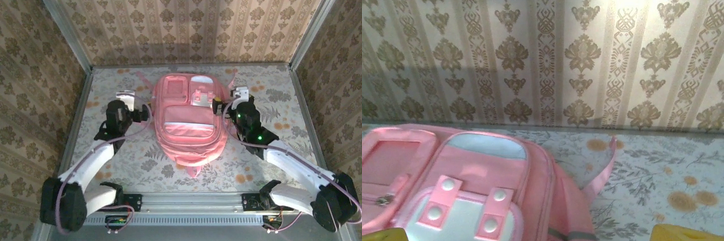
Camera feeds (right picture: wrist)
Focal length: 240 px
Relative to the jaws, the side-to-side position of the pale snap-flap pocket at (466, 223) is 60mm left.
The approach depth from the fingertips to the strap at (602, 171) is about 287mm.
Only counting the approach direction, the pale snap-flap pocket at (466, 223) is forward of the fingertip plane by 114mm.
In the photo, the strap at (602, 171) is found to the right of the gripper.
